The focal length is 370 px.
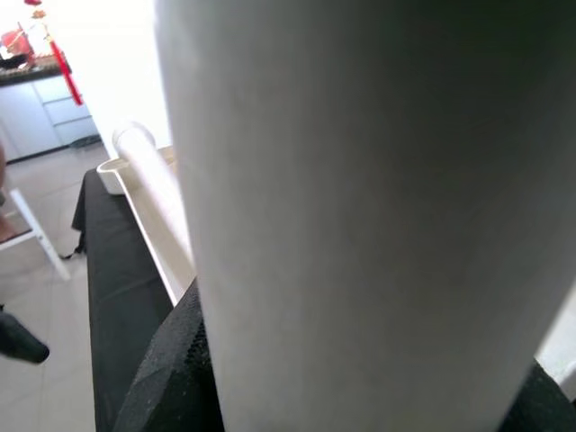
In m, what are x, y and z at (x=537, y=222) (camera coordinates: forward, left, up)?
(0.046, -0.032, -0.001)

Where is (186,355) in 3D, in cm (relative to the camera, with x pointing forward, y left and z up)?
(6.3, 1.7, -2.5)

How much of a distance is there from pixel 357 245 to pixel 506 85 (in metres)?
0.02

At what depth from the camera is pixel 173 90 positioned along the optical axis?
5.1 centimetres

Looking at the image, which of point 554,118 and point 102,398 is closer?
point 554,118

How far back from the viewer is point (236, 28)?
4.2 centimetres

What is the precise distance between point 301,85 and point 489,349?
0.156 ft

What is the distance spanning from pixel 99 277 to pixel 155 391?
1.039 ft

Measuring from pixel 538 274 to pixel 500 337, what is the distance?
1.1 centimetres

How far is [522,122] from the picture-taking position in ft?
0.13

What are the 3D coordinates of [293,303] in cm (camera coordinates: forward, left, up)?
(5.1, -0.1, -1.3)

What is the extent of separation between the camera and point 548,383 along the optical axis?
0.06m

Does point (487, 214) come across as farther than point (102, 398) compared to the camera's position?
No

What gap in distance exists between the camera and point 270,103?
43 millimetres

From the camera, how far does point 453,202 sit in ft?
0.14

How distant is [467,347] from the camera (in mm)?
53

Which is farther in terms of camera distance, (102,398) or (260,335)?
(102,398)

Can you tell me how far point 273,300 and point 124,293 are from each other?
297 mm

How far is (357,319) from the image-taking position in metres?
0.05

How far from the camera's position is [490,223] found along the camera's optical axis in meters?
0.04
